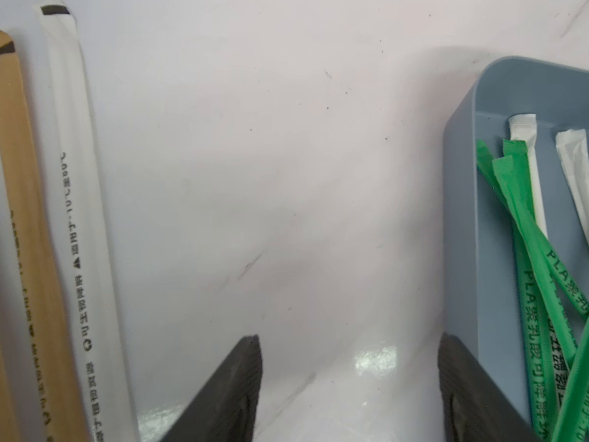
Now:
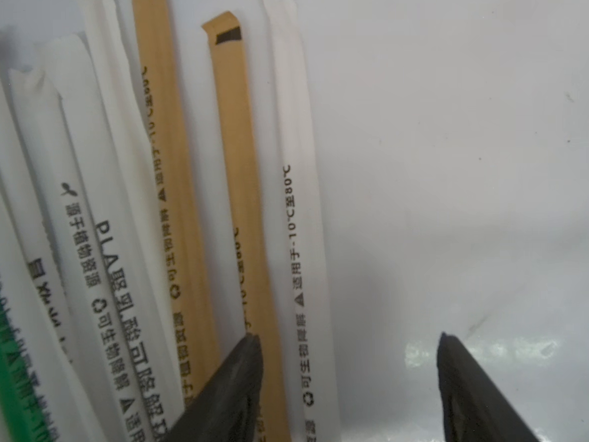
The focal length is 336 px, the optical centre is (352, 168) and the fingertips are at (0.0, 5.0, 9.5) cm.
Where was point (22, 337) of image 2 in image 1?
out of view
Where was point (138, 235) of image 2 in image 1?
out of view
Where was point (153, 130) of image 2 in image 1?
out of view
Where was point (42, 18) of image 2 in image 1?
out of view
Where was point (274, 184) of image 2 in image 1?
[52, 170]
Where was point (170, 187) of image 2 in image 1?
out of view
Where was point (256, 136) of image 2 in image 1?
[35, 132]
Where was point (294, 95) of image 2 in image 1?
[72, 95]
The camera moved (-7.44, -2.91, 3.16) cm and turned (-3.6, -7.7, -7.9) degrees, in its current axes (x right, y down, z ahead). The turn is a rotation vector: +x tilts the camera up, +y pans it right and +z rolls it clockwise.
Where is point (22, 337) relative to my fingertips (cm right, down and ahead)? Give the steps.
Same point in image 1: out of view, so can't triangulate
Depth by eye ≈ 9.7 cm
Right of the camera ≈ -9.6 cm
Down from the camera ≈ 4.6 cm
Offset = (right, down, depth) − fingertips = (-9.6, 4.6, 9.7) − (0.0, 5.0, 9.5) = (-9.6, -0.4, 0.2) cm
Would the fingertips close on that exact spot? no
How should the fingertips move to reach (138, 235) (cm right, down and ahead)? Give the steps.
Same point in image 1: out of view, so can't triangulate
Depth by eye ≈ 11.2 cm
Right of the camera = (x − centre x) × depth / focal length = (138 − 352) × 11.2 / 336 = -7.1 cm
Down from the camera = (y − centre y) × depth / focal length = (235 − 168) × 11.2 / 336 = 2.2 cm
Offset = (right, down, depth) − fingertips = (-7.1, 2.2, 11.2) − (0.0, 5.0, 9.5) = (-7.1, -2.8, 1.7) cm
Would the fingertips close on that exact spot? no
